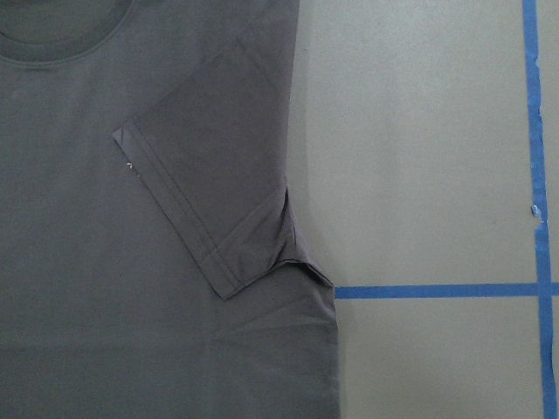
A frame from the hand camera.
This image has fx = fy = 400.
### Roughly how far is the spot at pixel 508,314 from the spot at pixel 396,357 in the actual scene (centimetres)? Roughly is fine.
9 centimeters.

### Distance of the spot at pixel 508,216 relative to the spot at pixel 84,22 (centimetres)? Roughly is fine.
40 centimeters.

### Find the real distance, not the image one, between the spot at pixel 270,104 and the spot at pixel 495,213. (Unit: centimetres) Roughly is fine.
20 centimeters.

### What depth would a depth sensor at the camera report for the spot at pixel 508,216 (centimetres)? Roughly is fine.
31 centimeters.

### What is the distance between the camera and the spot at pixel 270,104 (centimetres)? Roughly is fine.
34 centimeters.

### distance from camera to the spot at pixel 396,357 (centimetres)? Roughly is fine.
32 centimeters.

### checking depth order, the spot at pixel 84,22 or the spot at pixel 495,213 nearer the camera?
The spot at pixel 495,213.

